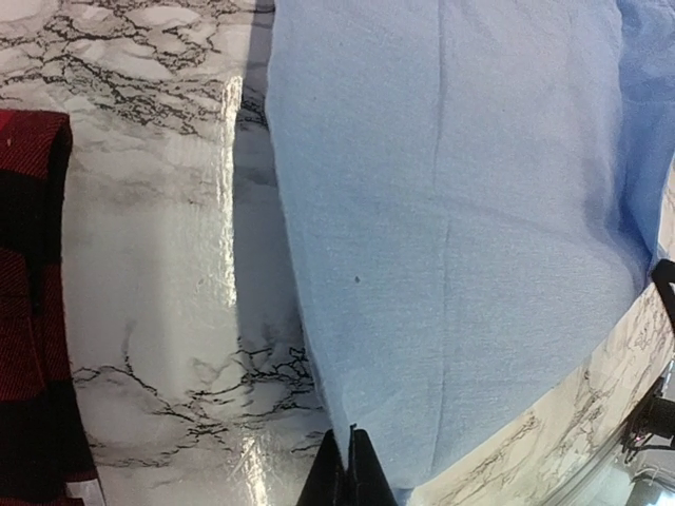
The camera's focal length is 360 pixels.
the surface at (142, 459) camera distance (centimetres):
10.5
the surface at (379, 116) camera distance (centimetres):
13.7
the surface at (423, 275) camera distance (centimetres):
15.0
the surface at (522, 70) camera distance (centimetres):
17.6
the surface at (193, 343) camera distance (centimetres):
11.3
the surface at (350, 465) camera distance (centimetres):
7.4
